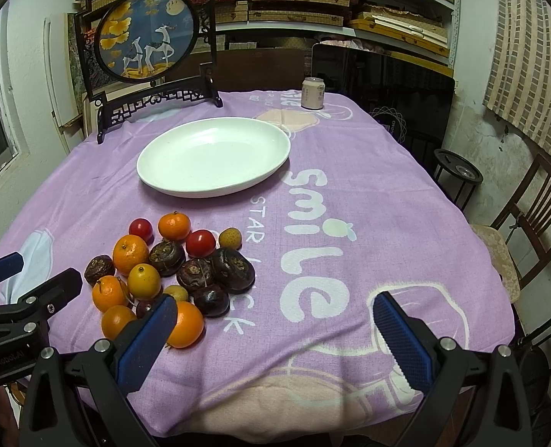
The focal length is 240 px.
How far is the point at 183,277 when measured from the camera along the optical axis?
8.15 inches

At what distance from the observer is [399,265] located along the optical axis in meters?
0.233

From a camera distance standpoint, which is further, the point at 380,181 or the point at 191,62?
the point at 191,62

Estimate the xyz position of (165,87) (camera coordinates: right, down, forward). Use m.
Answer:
(-0.330, -0.411, 0.564)

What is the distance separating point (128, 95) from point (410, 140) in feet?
5.029

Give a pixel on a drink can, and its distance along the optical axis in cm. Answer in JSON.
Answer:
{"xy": [313, 93], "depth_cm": 57.7}

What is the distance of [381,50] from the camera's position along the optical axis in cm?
108.4

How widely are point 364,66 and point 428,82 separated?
0.443 meters

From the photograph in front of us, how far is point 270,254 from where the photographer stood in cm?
25.1

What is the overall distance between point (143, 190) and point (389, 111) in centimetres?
139.2

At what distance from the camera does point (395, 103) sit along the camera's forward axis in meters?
1.152

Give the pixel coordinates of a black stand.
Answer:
(149, 42)

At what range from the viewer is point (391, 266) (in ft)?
0.766

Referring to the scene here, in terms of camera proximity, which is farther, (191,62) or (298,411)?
(191,62)

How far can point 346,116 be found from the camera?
0.560m

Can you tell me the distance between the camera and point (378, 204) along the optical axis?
309 mm

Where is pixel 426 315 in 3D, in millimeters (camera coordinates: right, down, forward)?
(149, 90, 185)

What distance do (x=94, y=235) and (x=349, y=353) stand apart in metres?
0.337

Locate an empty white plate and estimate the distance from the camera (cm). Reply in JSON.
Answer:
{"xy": [157, 157], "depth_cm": 37.5}

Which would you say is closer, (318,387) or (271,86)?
(318,387)

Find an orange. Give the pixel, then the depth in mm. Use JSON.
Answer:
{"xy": [188, 324], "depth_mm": 165}
